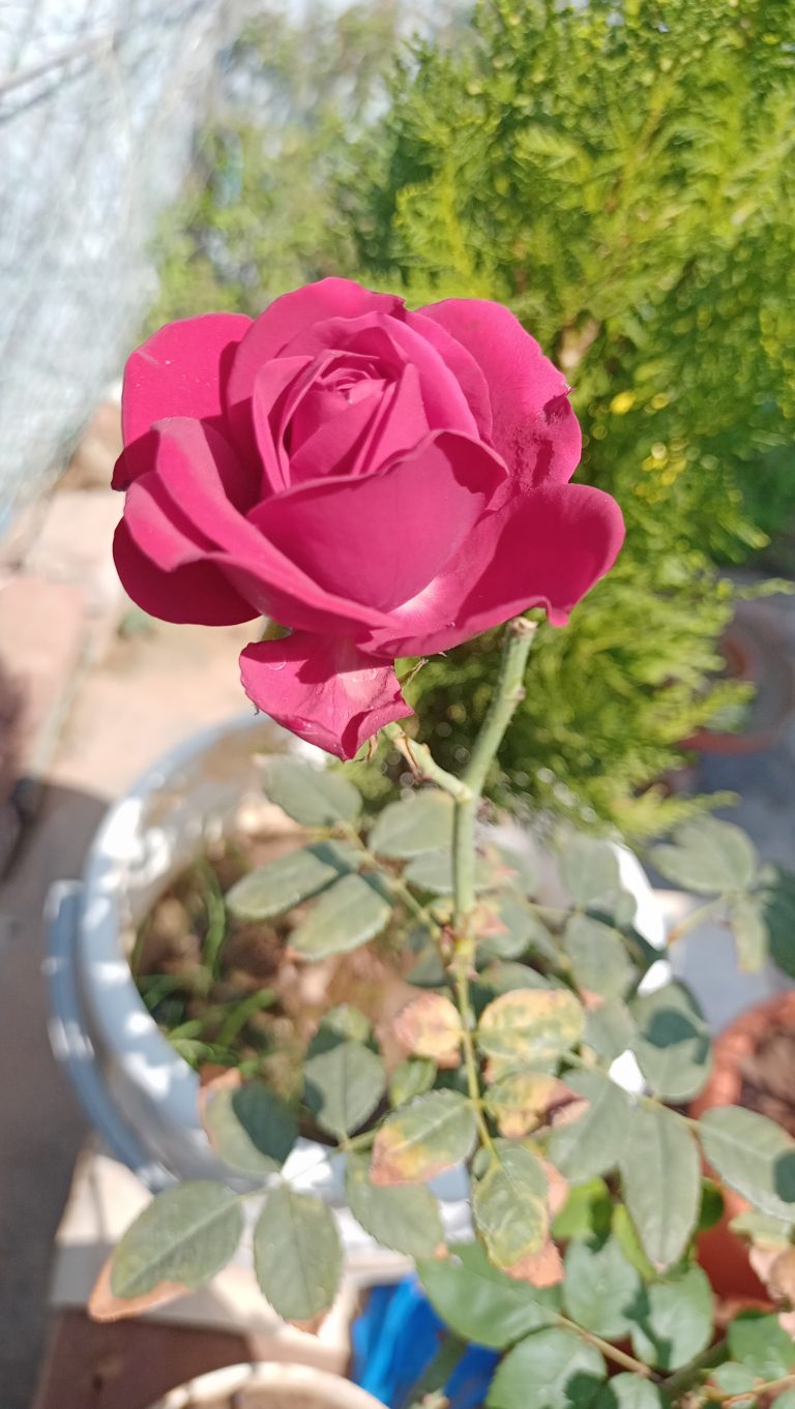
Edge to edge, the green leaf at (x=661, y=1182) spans 0.019 meters.
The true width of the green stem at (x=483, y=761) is 0.005 meters.
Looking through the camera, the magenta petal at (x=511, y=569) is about 0.214 meters away.
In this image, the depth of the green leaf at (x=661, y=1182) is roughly 0.301 meters.
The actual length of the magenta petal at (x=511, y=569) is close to 0.050 meters.
